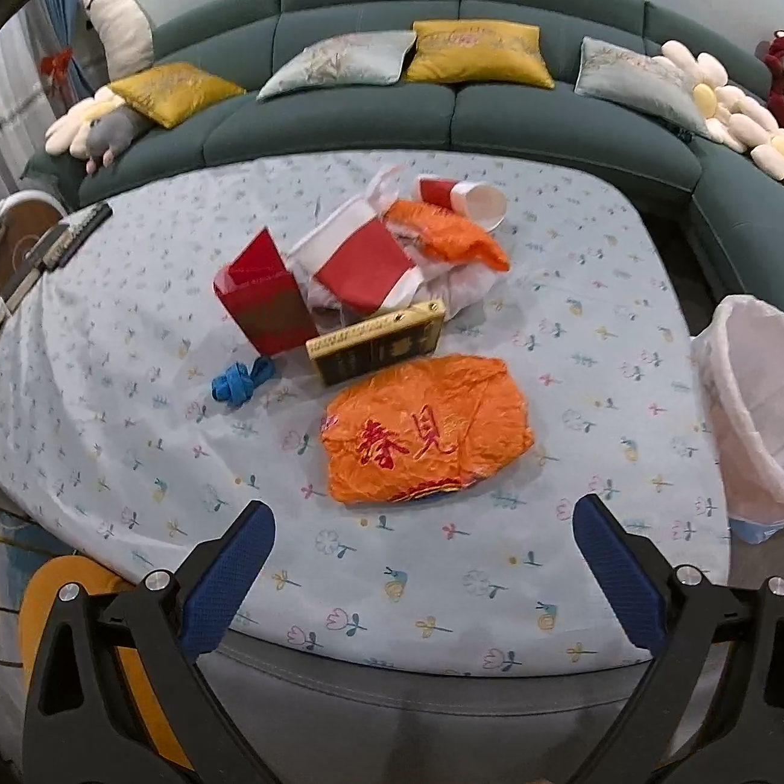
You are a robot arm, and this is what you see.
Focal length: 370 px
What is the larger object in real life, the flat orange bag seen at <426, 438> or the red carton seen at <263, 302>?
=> The flat orange bag
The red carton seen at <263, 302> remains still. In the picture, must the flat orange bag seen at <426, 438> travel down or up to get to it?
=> Up
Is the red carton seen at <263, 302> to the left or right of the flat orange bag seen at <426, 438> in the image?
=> Left
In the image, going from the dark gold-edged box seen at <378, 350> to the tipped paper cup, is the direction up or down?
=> Up
